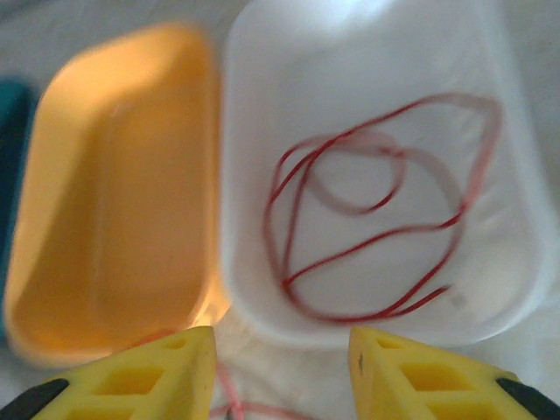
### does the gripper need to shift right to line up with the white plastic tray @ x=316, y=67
yes

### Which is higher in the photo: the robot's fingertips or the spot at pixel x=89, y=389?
the robot's fingertips

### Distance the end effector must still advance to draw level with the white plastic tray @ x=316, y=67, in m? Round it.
0.24 m

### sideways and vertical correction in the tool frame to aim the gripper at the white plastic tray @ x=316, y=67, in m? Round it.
0.03 m to the right, 0.06 m up

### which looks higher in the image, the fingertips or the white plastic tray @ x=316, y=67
the white plastic tray @ x=316, y=67

